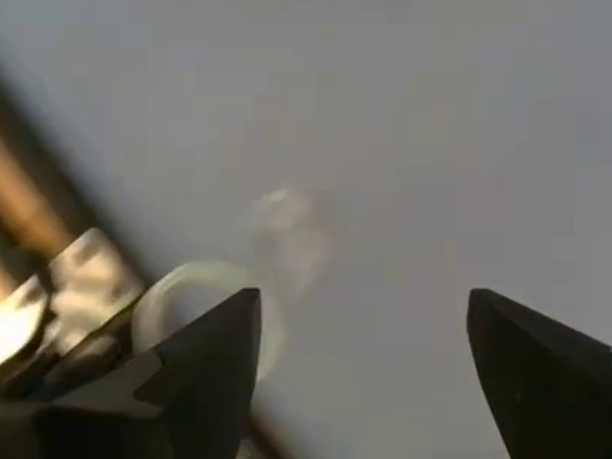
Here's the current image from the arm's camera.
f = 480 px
**Question:** What's the distance to pixel [451, 46] from the camera position (metres)? Return JSON.
**Answer:** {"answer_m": 0.261}

**Question:** Would you say pixel [535, 330] or pixel [117, 49] is farther from the camera? Return JSON.
**Answer:** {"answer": "pixel [117, 49]"}

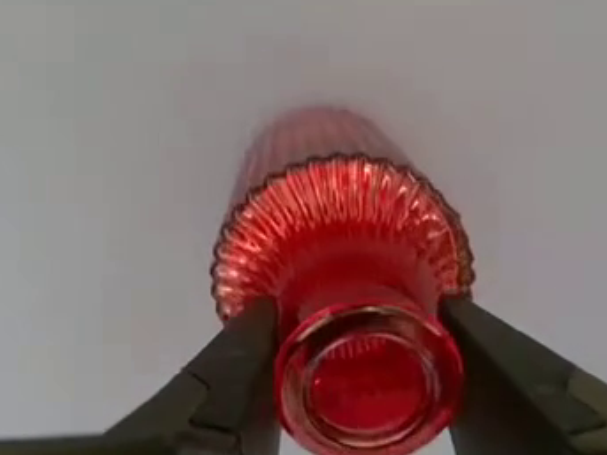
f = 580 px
**Question:** What's the distance to pixel [218, 16] from the camera position (metres)? Return JSON.
**Answer:** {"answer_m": 0.198}

**Question:** Would you say pixel [337, 200] or pixel [222, 153] is farther from the camera? Return JSON.
**Answer:** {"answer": "pixel [222, 153]"}

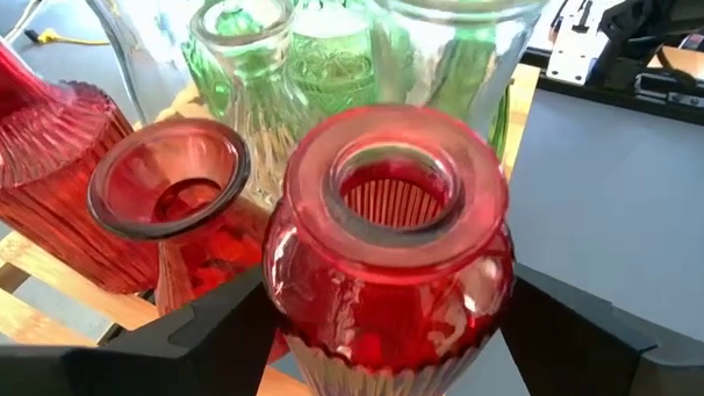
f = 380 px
**Question:** What's the distance to pixel [429, 121] from the camera position (metres)? Return JSON.
**Answer:** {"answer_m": 0.077}

**Question:** Would you say pixel [627, 297] or pixel [541, 202] is farther from the camera? Return JSON.
**Answer:** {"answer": "pixel [541, 202]"}

